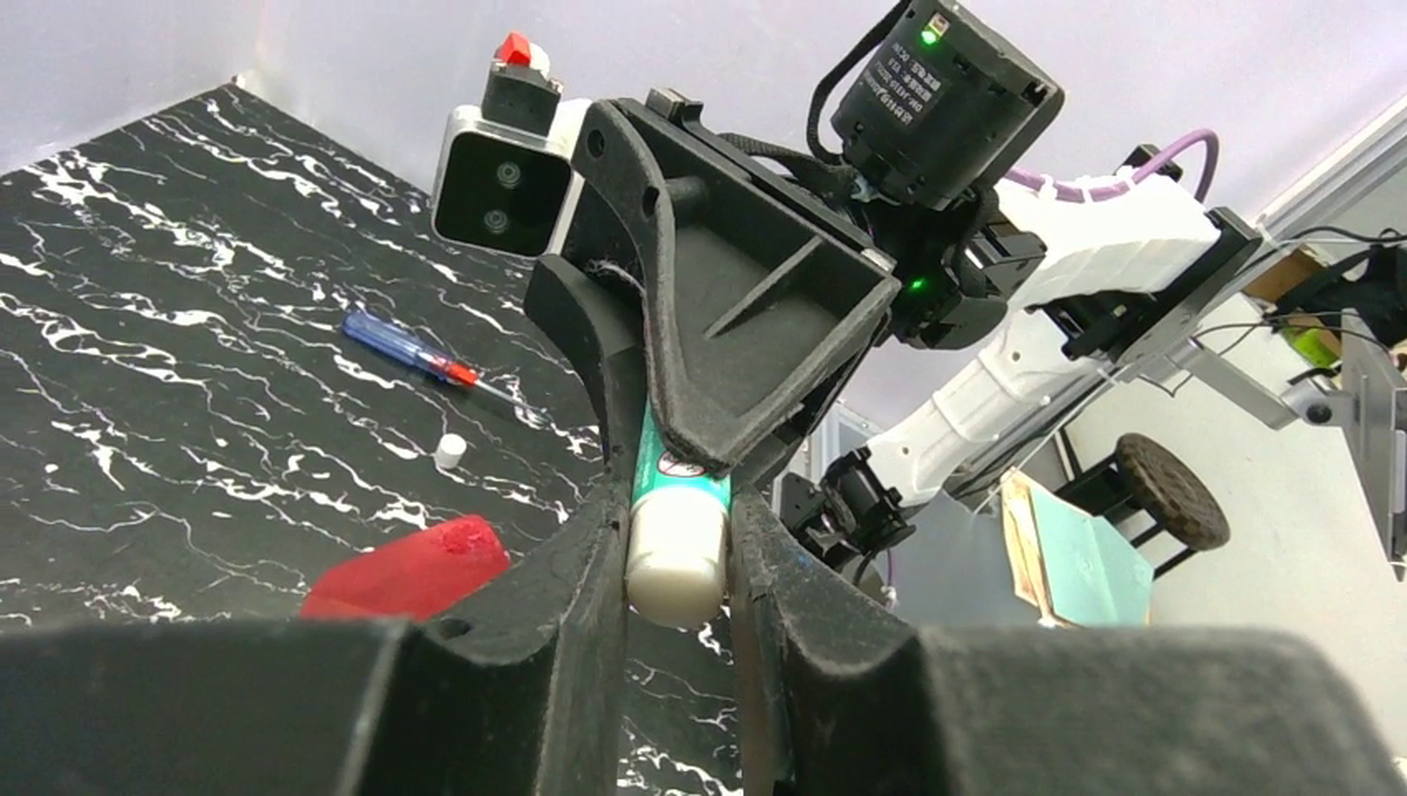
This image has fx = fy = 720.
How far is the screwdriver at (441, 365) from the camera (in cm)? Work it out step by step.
Actual size ≈ 17.9 cm
Opposite edges: (347, 318), (534, 412)
Apparent size = sqrt((534 - 347)^2 + (412 - 318)^2) = 209 px
Depth = focal length * actual size / apparent size = 720 * 17.9 / 209 = 61.7 cm
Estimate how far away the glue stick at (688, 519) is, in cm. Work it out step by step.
Actual size ≈ 1.7 cm
Opposite edges: (631, 514), (727, 523)
Apparent size = sqrt((727 - 631)^2 + (523 - 514)^2) = 96 px
Depth = focal length * actual size / apparent size = 720 * 1.7 / 96 = 12.8 cm
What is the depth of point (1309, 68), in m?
0.646
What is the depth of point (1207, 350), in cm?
81.5
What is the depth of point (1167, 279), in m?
0.451
